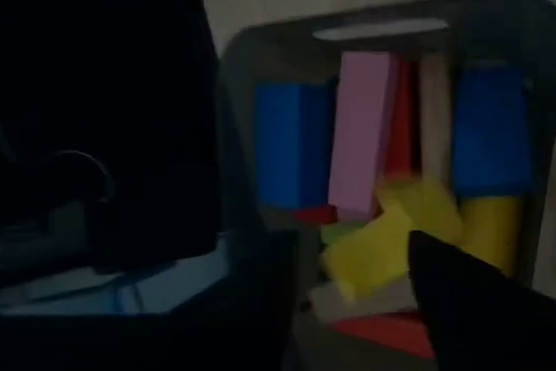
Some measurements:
forward gap from the fingertips along the gripper's pointing direction to the yellow block at pixel (375,251): 4 cm
the yellow block at pixel (375,251) left/right of gripper: Right
